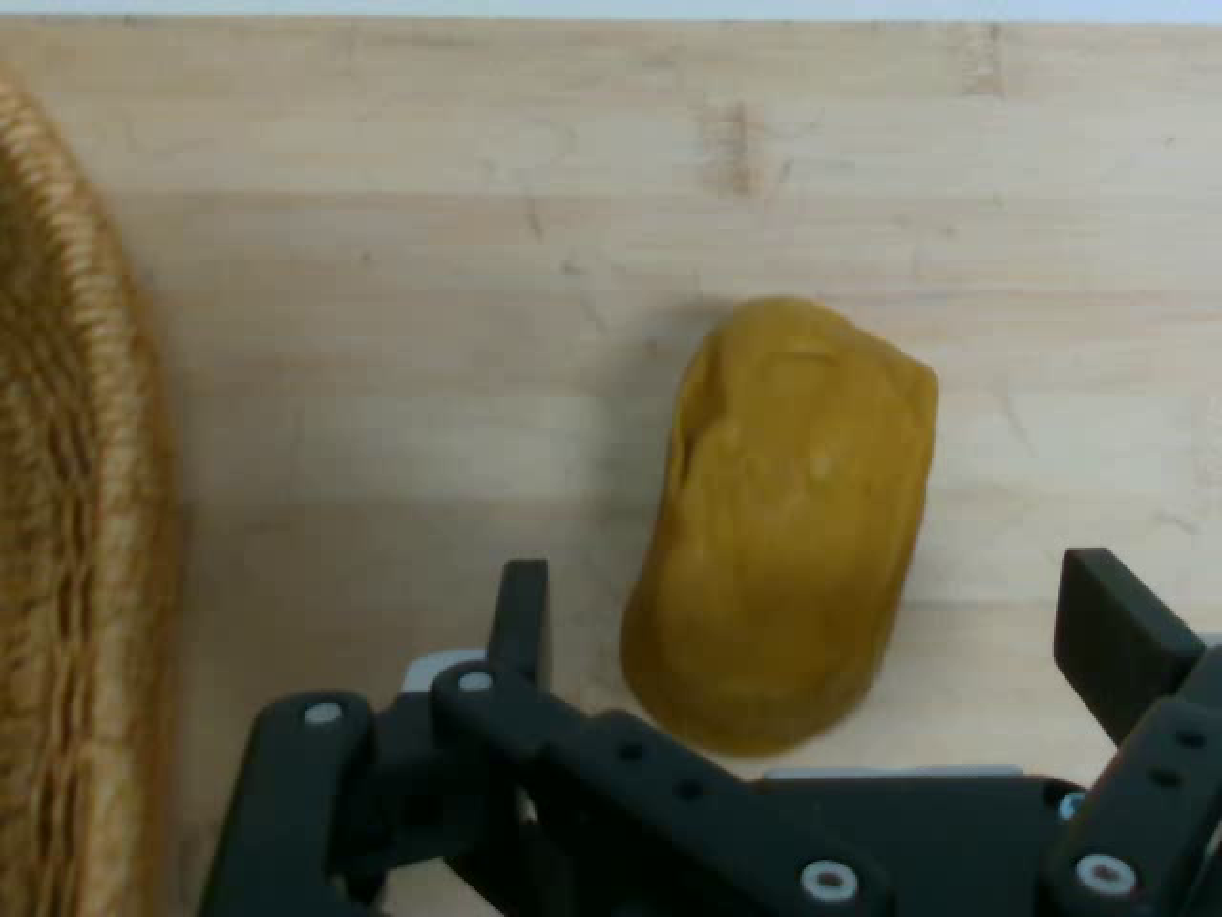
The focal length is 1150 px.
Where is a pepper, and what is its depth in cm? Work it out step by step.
Location: (795, 535)
Endpoints: (727, 752), (835, 313)
Apparent size = sqrt((835 - 727)^2 + (752 - 313)^2) = 452 px
Real size: about 9.1 cm
Distance = focal length * real size / apparent size = 1150 * 9.1 / 452 = 23.2 cm
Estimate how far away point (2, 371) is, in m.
0.259
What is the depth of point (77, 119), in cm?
27.7
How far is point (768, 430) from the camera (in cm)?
22.1
